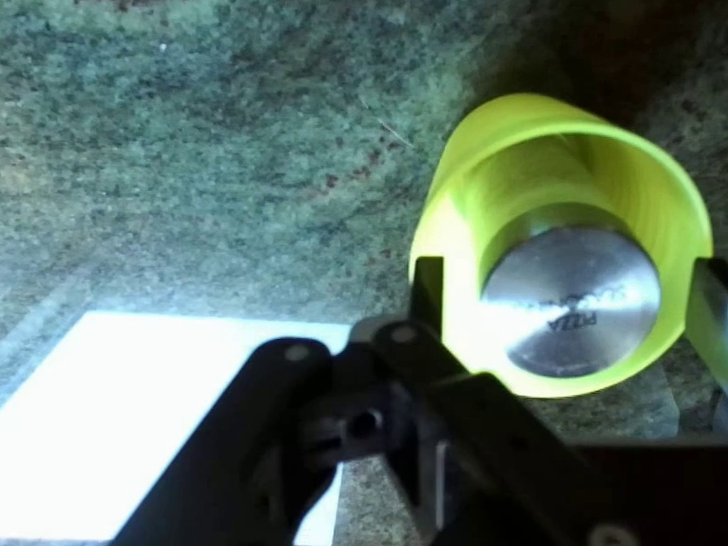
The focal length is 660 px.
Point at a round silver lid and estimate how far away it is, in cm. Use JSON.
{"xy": [569, 296], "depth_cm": 15.8}
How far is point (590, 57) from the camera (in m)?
0.228
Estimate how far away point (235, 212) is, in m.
0.246
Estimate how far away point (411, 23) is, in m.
0.221
